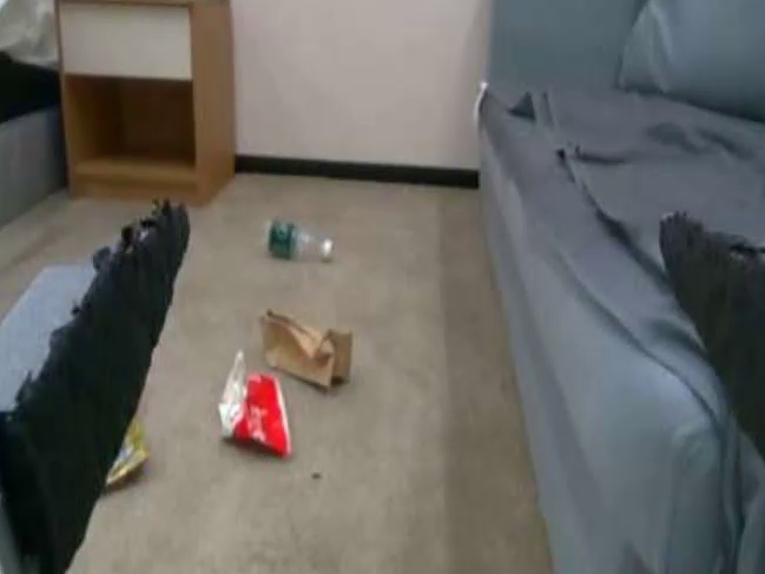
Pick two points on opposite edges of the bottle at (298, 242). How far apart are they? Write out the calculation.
Actual size ≈ 16.1 cm
Edges: (266, 237), (332, 248)
Apparent size = √((332 - 266)² + (248 - 237)²) = 67 px
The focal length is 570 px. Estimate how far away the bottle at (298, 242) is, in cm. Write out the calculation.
Depth = focal length × actual size / apparent size = 570 × 16.1 / 67 = 137.0 cm
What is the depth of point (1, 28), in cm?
138.9
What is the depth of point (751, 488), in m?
0.355
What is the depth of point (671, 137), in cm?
93.3
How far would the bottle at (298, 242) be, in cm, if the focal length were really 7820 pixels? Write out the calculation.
Depth = focal length × actual size / apparent size = 7820 × 16.1 / 67 = 1879.1 cm
